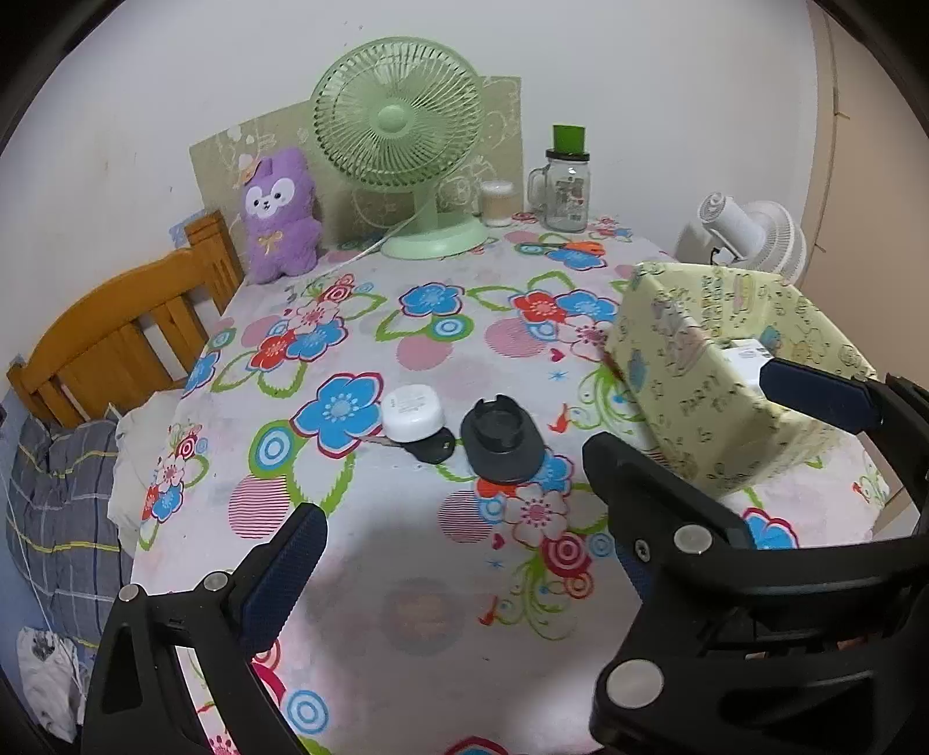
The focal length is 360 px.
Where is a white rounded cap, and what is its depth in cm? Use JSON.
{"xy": [411, 410], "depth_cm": 24.5}
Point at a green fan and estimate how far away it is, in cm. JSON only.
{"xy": [398, 108], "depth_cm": 28.7}
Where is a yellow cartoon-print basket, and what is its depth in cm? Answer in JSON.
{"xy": [720, 436], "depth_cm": 15.8}
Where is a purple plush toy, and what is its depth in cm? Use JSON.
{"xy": [285, 232], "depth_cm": 44.6}
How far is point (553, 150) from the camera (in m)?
0.445
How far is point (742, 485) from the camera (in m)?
0.176
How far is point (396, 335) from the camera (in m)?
0.348
